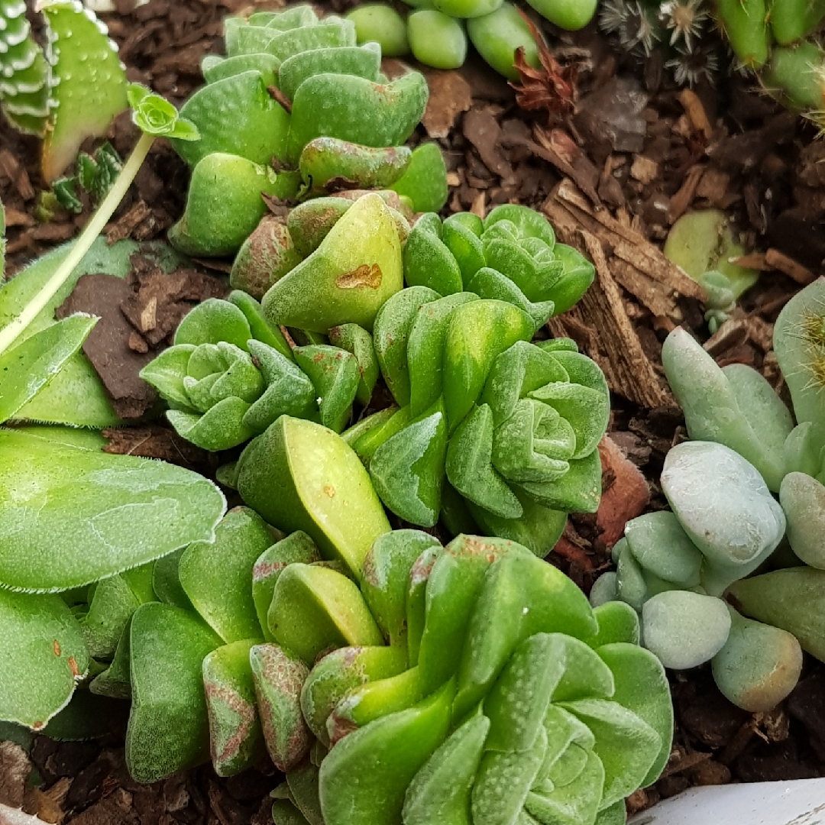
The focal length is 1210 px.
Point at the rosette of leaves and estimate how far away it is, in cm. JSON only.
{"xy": [483, 418], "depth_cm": 15.4}
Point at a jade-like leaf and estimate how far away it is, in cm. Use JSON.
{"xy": [167, 691], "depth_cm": 14.8}
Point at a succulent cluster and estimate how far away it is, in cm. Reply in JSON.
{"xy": [422, 353], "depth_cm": 15.7}
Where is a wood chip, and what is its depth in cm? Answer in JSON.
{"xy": [605, 302], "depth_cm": 20.2}
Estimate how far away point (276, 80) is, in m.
0.18
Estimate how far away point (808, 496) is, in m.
0.16
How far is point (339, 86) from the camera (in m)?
0.17
